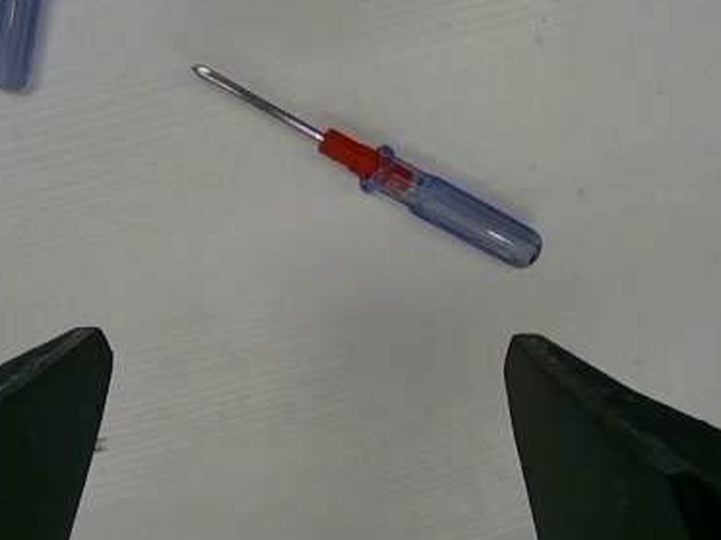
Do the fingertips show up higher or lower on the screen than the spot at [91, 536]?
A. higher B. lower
A
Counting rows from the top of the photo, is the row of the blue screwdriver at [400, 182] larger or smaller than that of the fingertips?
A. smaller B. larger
A
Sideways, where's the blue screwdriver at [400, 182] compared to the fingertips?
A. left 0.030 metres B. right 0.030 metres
B
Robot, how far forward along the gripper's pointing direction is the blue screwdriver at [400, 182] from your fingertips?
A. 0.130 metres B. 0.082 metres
A
